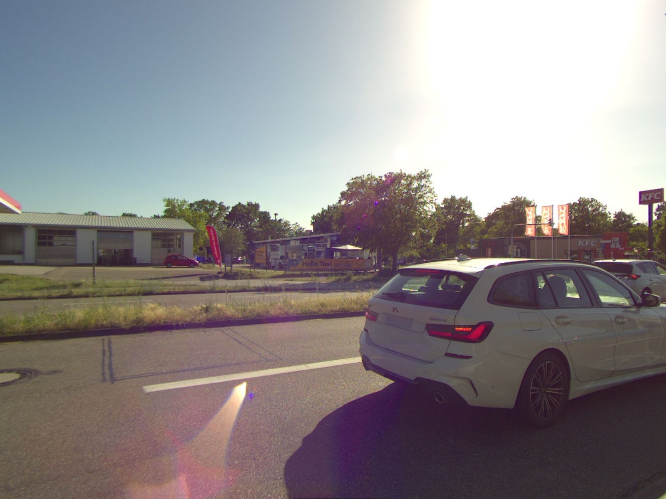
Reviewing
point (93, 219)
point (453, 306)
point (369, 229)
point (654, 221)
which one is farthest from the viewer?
point (654, 221)

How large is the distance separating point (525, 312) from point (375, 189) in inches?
1147

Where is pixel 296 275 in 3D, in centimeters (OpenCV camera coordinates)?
(-264, 185, 3042)

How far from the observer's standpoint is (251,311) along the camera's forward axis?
9065 millimetres

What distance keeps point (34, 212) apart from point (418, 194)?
156 feet

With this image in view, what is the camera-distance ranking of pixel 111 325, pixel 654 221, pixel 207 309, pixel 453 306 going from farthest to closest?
pixel 654 221
pixel 207 309
pixel 111 325
pixel 453 306

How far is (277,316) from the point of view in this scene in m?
9.11

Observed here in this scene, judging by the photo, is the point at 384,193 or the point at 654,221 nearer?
the point at 384,193

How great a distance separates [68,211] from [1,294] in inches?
1810

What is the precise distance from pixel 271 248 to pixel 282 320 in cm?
2681

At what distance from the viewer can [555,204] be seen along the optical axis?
2211 inches

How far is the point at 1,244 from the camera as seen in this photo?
45.4 meters

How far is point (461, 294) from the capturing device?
3.50 m

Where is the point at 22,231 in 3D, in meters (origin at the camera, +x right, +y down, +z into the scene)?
(-34.69, -1.93, 46.36)

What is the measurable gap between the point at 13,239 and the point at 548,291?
5650 cm

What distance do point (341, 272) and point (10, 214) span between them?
4161 cm

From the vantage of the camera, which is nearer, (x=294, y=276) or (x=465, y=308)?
(x=465, y=308)

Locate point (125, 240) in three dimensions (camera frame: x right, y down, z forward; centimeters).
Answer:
(-2594, -108, 5177)

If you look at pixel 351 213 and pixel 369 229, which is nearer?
pixel 369 229

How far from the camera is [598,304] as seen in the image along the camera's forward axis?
163 inches

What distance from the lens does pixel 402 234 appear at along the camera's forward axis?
102 feet

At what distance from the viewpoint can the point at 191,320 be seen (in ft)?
26.9

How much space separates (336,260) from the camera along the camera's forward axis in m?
36.1
